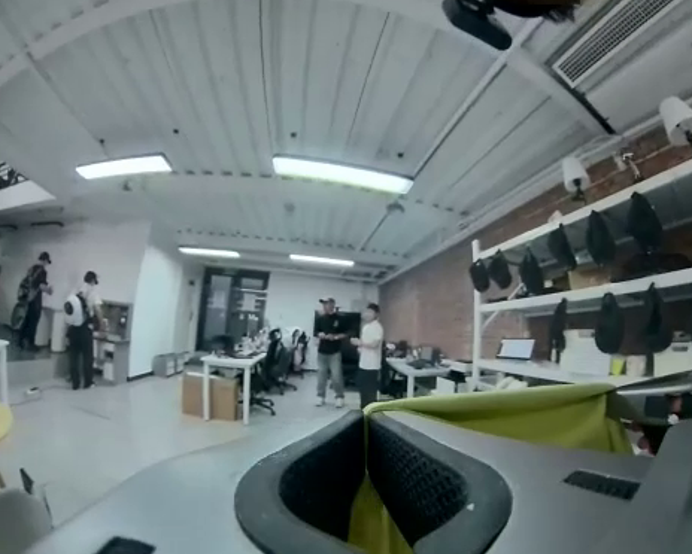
sensor-to-surface at (348, 158) distance:
2.16 meters
shallower of the surface at (260, 167) and the surface at (512, 237):
the surface at (512, 237)
the surface at (270, 392) depth value:
3.50 meters
greater camera distance (the surface at (279, 337), the surface at (221, 118)):
the surface at (279, 337)
depth at the surface at (388, 396):
3.19 meters
